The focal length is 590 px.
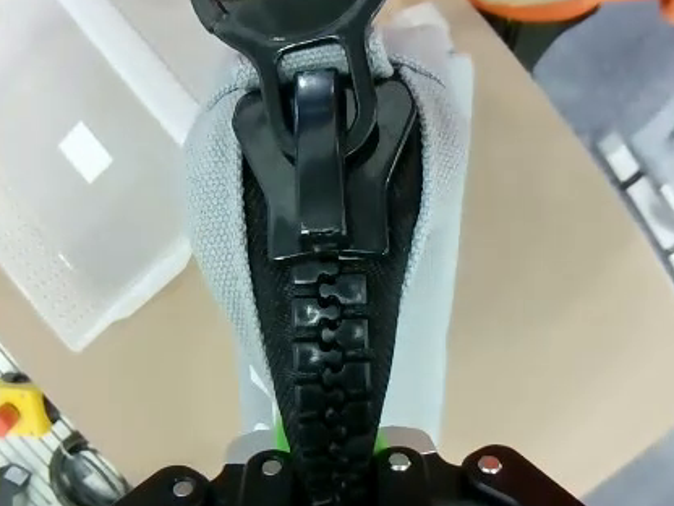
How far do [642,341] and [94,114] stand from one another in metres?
0.58

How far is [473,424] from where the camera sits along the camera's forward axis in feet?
1.87

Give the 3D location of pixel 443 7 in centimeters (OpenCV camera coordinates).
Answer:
(9.4, -21.4, 47.9)

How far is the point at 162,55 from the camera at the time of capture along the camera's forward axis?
499 mm

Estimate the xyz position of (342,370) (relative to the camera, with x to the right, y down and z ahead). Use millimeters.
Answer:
(1, 22, 108)

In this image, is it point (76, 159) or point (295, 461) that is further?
point (76, 159)

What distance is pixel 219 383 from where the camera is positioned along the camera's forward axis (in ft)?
1.89

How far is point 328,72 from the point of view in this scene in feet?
0.37

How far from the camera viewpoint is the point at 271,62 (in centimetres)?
11.3

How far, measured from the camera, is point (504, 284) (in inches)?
21.05

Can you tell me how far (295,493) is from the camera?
101mm

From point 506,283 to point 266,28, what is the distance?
46.2cm

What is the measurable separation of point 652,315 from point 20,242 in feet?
2.06

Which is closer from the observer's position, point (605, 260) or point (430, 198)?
point (430, 198)

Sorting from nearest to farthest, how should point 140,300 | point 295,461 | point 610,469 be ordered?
1. point 295,461
2. point 140,300
3. point 610,469

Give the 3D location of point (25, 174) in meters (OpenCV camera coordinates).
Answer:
(-0.315, -0.078, 0.533)

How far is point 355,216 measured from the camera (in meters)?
0.11

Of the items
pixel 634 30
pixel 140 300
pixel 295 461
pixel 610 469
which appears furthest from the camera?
pixel 634 30

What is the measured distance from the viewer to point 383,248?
111mm

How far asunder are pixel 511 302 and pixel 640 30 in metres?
1.13

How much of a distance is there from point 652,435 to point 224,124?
62.0cm

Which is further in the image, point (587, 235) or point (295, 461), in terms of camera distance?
point (587, 235)

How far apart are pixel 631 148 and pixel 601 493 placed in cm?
102.6
